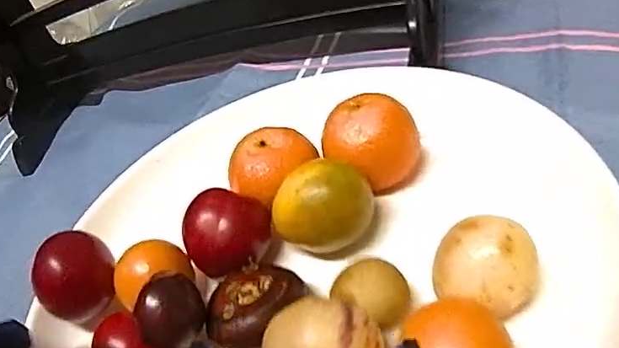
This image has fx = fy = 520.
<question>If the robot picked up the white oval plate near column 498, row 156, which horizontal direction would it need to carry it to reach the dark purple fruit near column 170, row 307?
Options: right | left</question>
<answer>left</answer>
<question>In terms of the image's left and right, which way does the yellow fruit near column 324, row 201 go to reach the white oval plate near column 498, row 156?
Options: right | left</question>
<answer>right</answer>
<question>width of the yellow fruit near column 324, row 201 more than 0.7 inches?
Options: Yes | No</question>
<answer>Yes</answer>
